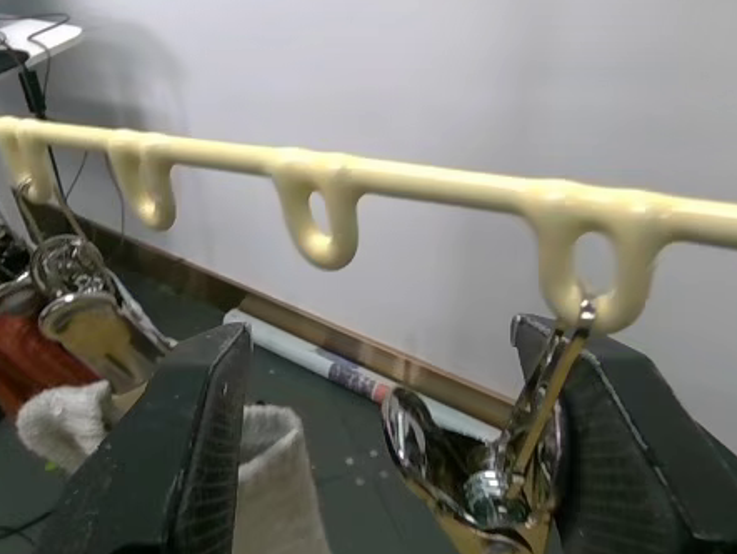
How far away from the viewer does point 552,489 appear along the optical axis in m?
0.085

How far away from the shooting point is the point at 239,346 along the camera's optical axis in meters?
0.091

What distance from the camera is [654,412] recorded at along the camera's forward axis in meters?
0.072

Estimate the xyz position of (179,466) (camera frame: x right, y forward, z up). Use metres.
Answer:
(-0.019, 0.064, -0.019)

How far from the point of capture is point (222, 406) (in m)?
0.079

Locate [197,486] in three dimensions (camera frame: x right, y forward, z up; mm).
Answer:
(-18, 66, -22)

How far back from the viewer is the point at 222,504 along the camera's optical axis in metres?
0.078

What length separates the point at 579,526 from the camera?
0.081 meters

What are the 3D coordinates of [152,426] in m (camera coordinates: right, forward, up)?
(-0.024, 0.070, -0.017)

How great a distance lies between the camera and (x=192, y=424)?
70 millimetres

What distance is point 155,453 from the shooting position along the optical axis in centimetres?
6.6

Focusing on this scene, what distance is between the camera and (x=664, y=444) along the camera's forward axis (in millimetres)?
69
